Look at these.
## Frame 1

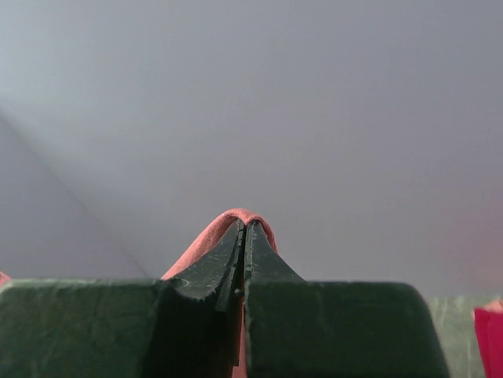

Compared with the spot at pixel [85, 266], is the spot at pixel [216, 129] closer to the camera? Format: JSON {"answer": true}
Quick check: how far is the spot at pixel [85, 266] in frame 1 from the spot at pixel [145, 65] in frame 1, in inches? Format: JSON {"answer_in": 24.7}
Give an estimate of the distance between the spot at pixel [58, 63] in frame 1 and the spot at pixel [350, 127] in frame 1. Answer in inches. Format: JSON {"answer_in": 24.1}
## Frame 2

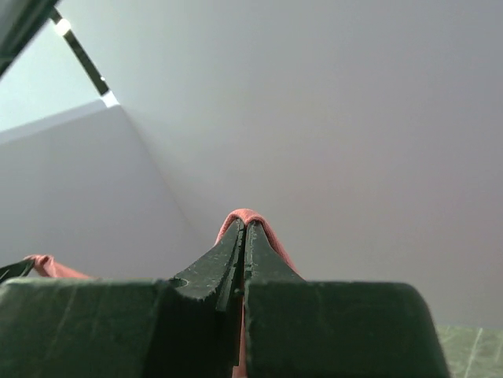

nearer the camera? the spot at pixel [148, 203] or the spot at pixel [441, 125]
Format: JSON {"answer": "spot at pixel [441, 125]"}
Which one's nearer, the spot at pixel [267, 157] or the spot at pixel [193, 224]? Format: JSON {"answer": "spot at pixel [267, 157]"}
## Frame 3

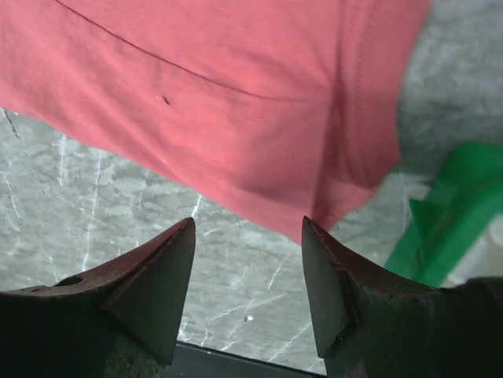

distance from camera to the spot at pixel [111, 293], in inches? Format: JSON {"answer_in": 2.7}
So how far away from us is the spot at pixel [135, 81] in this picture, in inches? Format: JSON {"answer_in": 6.8}
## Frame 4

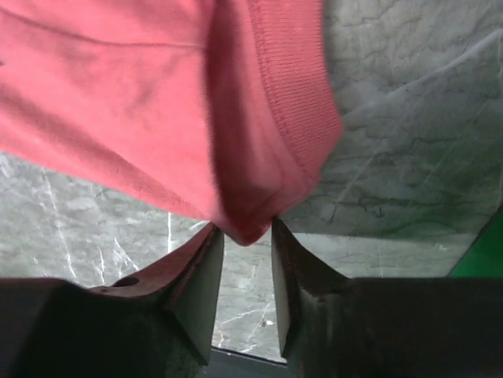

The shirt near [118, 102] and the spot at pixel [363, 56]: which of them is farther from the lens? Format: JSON {"answer": "shirt near [118, 102]"}
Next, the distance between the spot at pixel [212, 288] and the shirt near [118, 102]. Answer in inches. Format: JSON {"answer_in": 3.1}
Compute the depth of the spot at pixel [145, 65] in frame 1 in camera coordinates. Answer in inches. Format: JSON {"answer_in": 23.2}
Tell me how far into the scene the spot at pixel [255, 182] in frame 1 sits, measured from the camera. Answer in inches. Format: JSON {"answer_in": 26.9}
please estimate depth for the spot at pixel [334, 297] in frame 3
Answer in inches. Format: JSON {"answer_in": 3.3}
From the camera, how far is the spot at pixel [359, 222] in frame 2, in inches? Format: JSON {"answer_in": 30.8}
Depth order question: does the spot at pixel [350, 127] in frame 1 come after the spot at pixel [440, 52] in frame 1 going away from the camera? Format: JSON {"answer": true}
